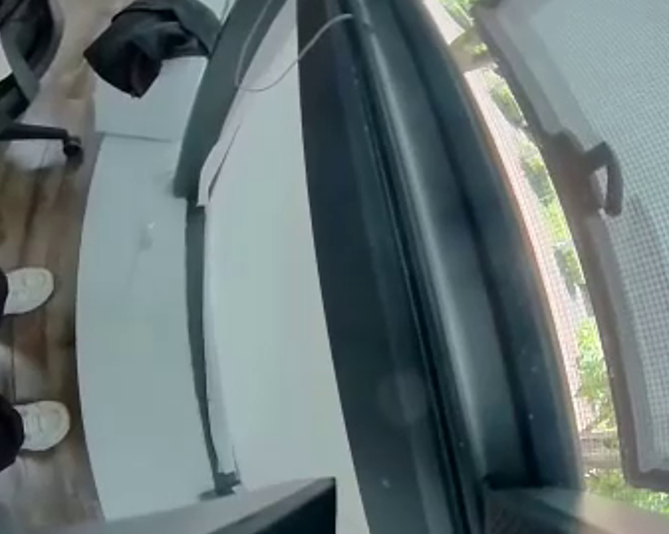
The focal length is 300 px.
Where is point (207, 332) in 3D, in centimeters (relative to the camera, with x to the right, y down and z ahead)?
(-37.1, 17.6, 85.5)

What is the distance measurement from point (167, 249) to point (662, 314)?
1111 millimetres

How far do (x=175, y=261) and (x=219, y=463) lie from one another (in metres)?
0.590

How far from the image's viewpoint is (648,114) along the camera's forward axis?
226 mm

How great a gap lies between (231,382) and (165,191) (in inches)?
25.64

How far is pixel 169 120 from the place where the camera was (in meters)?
0.954

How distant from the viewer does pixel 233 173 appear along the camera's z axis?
798mm

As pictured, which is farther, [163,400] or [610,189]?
[163,400]

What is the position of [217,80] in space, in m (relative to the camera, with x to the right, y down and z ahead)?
(-0.281, -0.433, 0.674)

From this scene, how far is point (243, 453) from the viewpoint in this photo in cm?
66.6

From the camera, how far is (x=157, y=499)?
621 millimetres

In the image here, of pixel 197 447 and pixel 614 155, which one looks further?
pixel 197 447

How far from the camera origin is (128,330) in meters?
0.779

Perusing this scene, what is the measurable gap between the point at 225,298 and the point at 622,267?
2.614 feet

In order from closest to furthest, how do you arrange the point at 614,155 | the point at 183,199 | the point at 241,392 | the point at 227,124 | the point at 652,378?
the point at 652,378 → the point at 614,155 → the point at 241,392 → the point at 227,124 → the point at 183,199

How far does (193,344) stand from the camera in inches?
32.63

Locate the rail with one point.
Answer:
(388, 229)

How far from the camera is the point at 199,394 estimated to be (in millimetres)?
779
